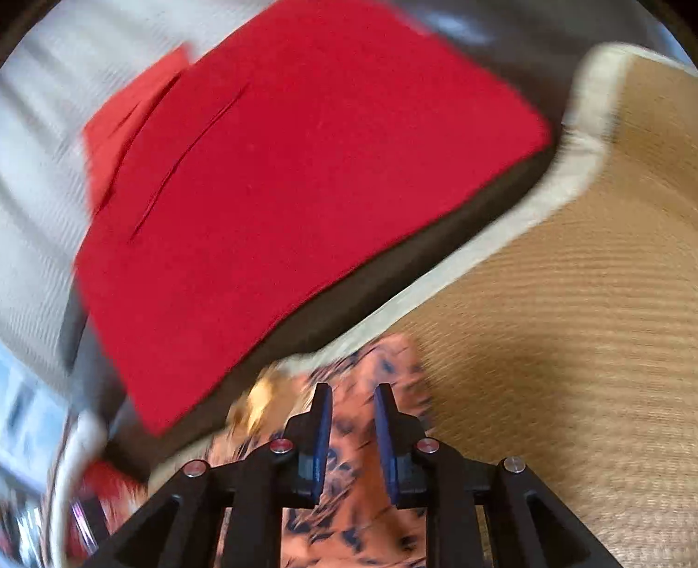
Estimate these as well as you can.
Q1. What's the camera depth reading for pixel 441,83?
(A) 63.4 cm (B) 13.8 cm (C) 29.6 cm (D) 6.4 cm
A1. (C) 29.6 cm

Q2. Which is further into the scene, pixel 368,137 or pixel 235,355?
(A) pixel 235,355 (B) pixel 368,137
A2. (A) pixel 235,355

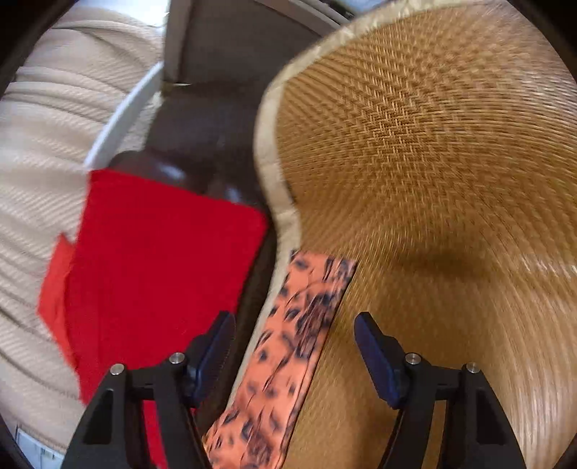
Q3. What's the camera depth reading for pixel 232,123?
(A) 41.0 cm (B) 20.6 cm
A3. (A) 41.0 cm

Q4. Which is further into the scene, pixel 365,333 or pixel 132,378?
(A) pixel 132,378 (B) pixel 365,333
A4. (B) pixel 365,333

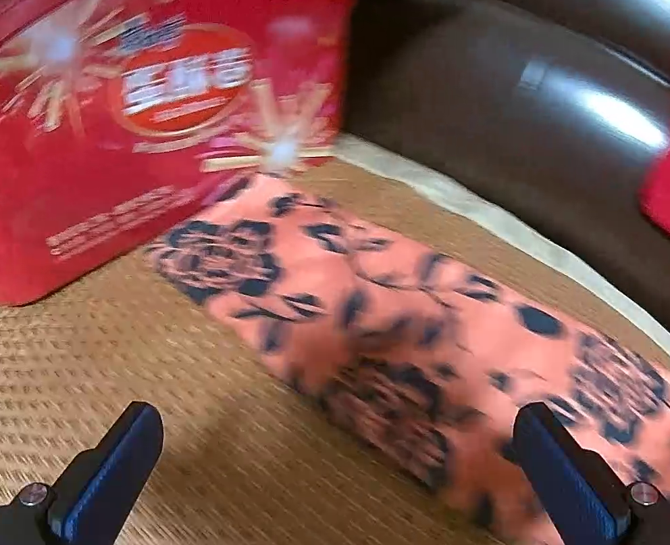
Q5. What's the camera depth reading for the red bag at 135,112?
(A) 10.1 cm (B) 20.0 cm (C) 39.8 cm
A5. (B) 20.0 cm

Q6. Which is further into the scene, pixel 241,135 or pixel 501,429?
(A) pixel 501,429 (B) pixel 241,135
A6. (B) pixel 241,135

